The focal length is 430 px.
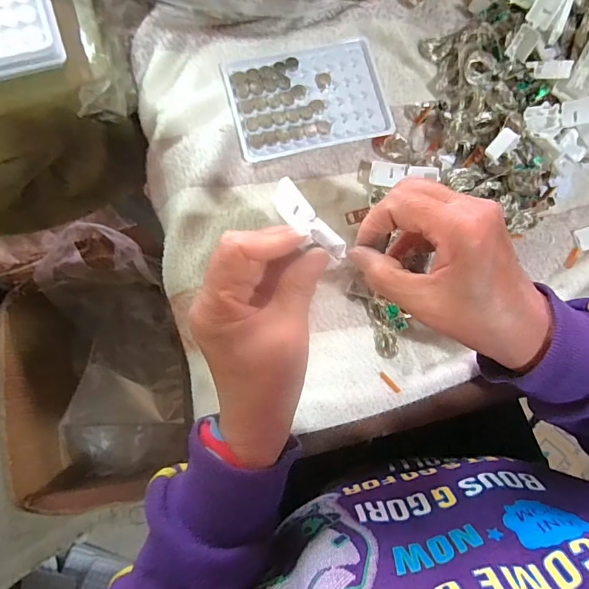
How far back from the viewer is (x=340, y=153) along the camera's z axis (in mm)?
362

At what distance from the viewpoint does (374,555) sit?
9.51 inches

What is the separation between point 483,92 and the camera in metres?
0.336

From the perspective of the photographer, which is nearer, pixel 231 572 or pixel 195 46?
pixel 231 572

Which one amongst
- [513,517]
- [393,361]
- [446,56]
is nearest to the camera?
[513,517]

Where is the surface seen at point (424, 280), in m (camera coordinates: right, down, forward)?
(0.070, -0.007, 0.218)

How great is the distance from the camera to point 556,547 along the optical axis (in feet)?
0.686

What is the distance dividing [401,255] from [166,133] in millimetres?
231

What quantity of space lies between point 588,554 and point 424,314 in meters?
0.148

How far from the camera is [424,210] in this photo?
8.17 inches

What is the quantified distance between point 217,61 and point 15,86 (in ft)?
0.489

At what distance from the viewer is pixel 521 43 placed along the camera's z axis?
0.334 metres

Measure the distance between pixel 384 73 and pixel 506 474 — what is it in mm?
344

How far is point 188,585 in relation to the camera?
0.245m

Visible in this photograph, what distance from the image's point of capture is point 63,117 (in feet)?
1.234

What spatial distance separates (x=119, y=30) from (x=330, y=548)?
43.6 centimetres

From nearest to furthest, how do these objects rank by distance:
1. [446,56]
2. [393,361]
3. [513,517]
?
[513,517] → [393,361] → [446,56]

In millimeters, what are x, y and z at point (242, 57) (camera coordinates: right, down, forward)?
(-39, -203, 382)

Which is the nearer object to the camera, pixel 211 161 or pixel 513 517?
pixel 513 517

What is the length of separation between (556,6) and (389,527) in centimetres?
39.4

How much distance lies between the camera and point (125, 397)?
87.5 centimetres

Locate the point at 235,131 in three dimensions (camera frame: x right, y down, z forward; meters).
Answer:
(-0.044, -0.134, 0.367)

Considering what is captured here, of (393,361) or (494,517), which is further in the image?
(393,361)
